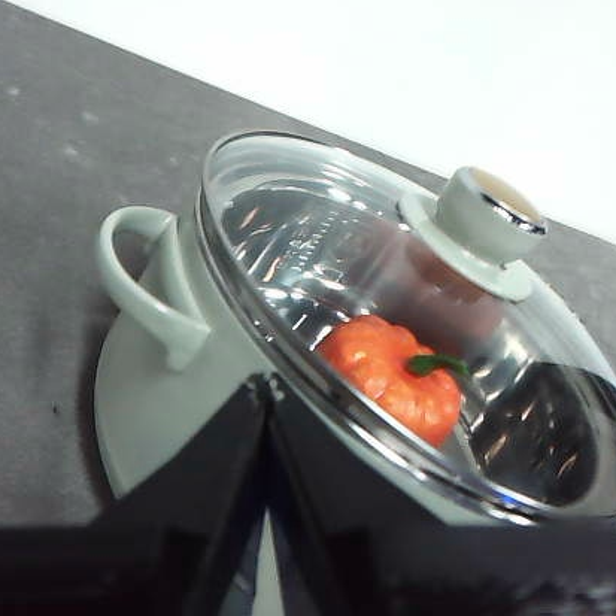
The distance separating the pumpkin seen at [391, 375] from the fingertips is 8 inches.
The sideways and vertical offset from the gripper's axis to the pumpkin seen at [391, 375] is 2 inches right and 4 inches down.
